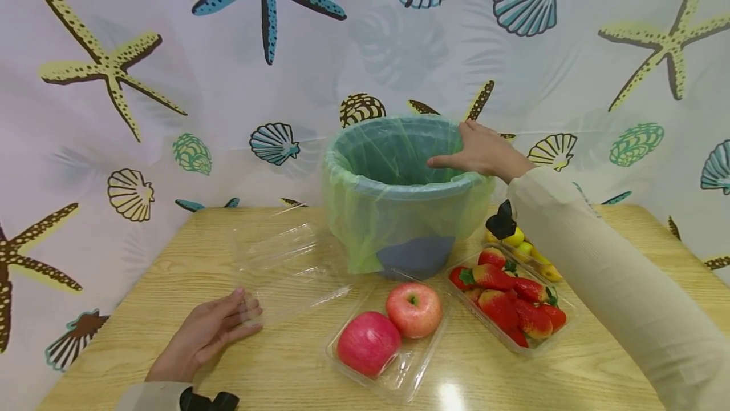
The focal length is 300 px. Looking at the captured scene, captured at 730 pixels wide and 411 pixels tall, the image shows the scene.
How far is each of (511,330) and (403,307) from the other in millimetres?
147

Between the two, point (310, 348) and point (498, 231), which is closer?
point (498, 231)

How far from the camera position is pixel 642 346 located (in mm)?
227

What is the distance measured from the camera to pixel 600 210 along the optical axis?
2.182ft

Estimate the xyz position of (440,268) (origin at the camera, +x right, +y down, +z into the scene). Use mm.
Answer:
(97, 125, 532)

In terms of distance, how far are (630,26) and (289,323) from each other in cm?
69.8

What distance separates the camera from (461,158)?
1.192 ft

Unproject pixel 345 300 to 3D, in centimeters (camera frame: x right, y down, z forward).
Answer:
(-6.3, 17.0, 48.0)

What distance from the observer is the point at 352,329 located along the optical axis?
1.225ft

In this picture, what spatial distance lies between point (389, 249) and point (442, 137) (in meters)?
0.221

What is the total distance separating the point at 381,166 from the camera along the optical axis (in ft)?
1.746

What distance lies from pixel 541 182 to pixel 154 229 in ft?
2.181

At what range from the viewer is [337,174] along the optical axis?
1.200ft

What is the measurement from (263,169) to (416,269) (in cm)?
38.0

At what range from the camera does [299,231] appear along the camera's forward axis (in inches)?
24.59

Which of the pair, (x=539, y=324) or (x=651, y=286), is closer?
(x=651, y=286)

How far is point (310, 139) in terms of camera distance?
57.2 cm

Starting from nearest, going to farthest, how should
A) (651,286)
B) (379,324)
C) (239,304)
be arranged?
(651,286), (379,324), (239,304)

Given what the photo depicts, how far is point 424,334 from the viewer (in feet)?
1.326

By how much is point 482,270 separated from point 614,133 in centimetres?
39.2

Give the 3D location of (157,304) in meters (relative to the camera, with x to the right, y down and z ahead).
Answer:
(-0.375, 0.183, 0.497)

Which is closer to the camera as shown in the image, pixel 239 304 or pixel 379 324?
pixel 379 324

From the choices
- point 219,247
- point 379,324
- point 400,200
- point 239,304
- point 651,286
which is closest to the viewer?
point 651,286
